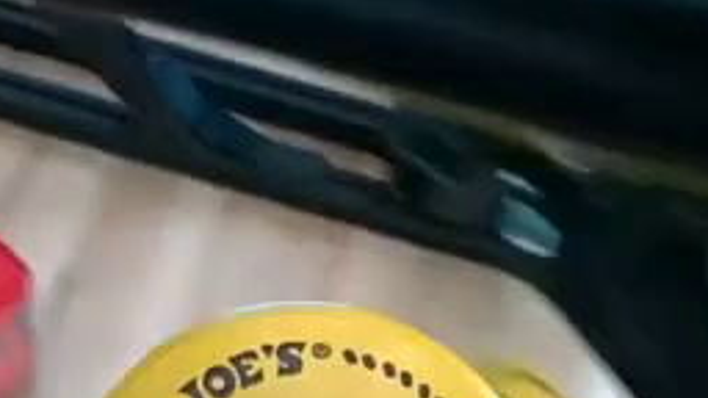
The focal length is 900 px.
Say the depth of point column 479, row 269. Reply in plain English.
I'd estimate 48.9 cm.
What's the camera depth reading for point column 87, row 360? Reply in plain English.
Depth: 39.1 cm.
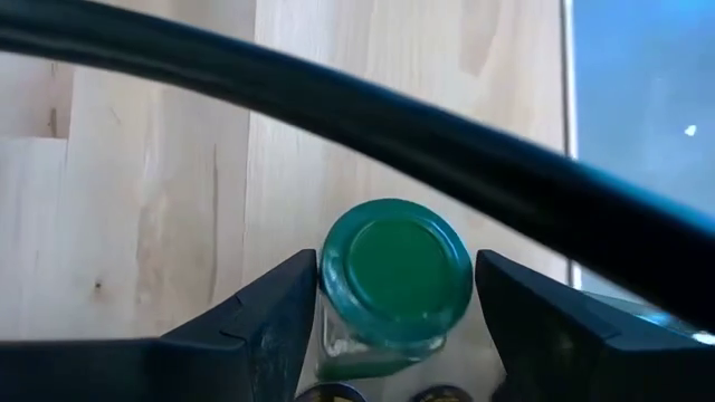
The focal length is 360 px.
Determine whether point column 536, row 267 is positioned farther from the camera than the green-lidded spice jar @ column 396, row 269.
Yes.
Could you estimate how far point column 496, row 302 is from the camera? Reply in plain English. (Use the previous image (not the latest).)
Looks like 47.9 cm.
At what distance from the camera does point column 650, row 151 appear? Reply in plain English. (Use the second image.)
It's 29.5 cm away.
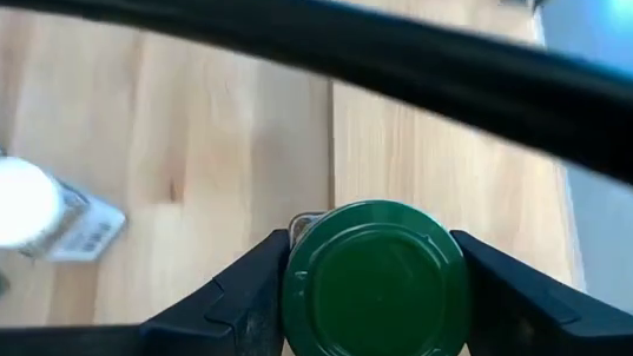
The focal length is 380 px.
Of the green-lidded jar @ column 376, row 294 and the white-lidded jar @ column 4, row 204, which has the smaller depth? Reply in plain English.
Should be the green-lidded jar.
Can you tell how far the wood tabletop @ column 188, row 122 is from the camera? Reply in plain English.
It's roughly 33.0 cm from the lens.
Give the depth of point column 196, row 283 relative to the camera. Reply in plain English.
Close to 29.9 cm.
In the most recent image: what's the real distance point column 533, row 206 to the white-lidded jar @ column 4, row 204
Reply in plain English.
Approximately 35.2 cm.
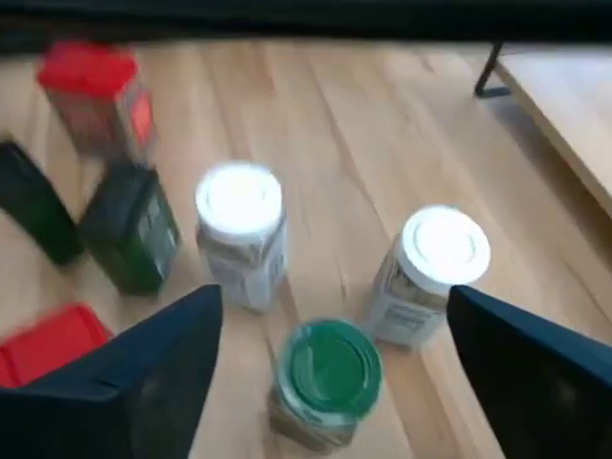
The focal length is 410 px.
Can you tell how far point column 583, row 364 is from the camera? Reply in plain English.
Roughly 6.4 cm from the viewpoint.
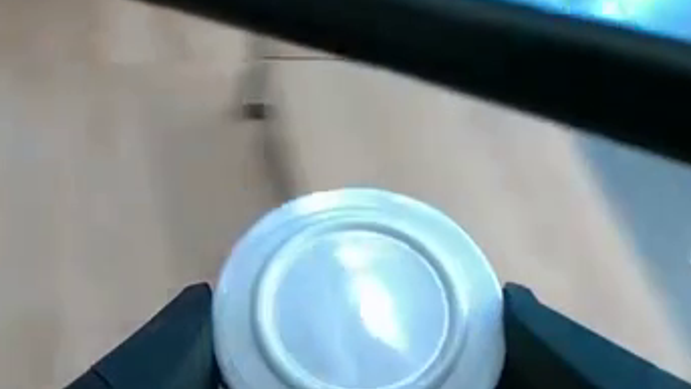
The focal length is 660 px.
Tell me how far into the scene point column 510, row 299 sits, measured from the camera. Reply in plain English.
Depth: 9.9 cm.
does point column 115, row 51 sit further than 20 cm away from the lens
Yes.
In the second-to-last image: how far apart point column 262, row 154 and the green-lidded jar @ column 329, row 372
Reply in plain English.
Roughly 24.3 cm in a straight line.
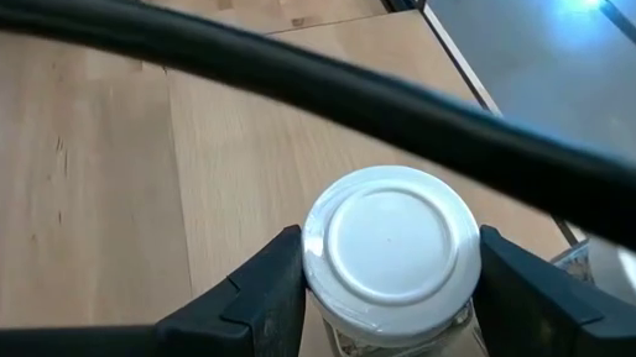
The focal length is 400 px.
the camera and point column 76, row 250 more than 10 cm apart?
Yes.
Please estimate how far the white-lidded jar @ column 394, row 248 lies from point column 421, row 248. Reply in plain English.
My estimate is 0.6 cm.
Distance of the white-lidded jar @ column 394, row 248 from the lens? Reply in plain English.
The camera is 9.1 cm from the white-lidded jar @ column 394, row 248.
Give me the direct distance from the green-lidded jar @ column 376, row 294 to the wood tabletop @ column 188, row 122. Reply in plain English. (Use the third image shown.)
I get 28.6 cm.
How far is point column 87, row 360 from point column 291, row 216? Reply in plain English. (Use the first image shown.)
Roughly 13.9 cm.
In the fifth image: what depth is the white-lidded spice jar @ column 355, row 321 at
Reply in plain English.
Estimated at 9.3 cm.
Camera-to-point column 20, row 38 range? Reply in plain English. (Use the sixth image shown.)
It's about 36.5 cm away.
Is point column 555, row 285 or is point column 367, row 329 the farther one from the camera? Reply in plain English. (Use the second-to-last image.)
Point column 555, row 285 lies farther out.
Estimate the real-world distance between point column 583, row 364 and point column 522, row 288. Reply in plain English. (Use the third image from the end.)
Straight line: 28.3 cm.
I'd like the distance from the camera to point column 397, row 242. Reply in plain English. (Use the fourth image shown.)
Its depth is about 21.9 cm.
